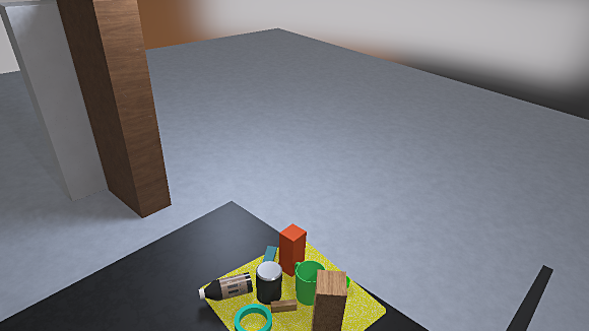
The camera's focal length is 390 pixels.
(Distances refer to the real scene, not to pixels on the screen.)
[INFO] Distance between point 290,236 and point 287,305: 0.196 meters
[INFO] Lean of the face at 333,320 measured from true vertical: 0 deg
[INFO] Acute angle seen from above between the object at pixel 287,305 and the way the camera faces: 81 deg
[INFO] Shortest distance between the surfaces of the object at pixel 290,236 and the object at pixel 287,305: 0.106 meters
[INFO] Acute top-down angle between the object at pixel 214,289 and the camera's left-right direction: 19 deg
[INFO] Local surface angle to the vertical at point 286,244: 1 deg
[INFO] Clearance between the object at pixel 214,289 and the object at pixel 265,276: 0.010 meters
